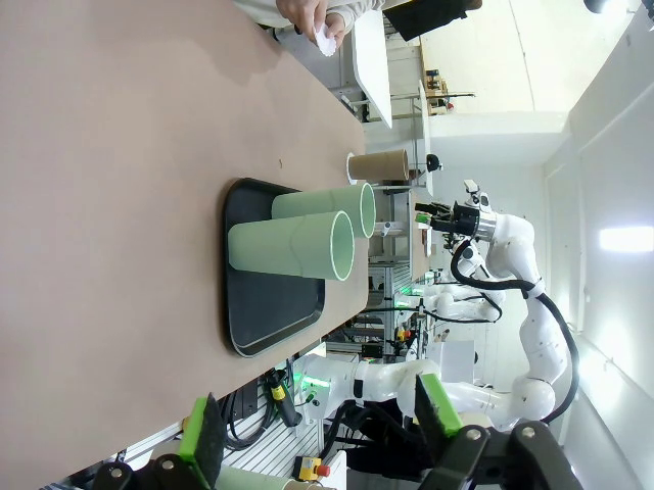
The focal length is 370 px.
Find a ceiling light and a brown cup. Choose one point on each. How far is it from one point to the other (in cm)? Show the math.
Ceiling light: pixel (635, 239), depth ≈ 200.1 cm
Brown cup: pixel (389, 165), depth ≈ 95.7 cm
Gap across the image ≈ 211.1 cm
Depth gap = 200.1 - 95.7 = 104.4 cm
Total distance = √(gap across the image² + depth gap²) = √(211.1² + 104.4²) = 235.5 cm
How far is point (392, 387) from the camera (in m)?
0.952
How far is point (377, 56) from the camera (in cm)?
141.7
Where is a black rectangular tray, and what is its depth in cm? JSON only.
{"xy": [269, 306], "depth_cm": 61.3}
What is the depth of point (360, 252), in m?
1.151
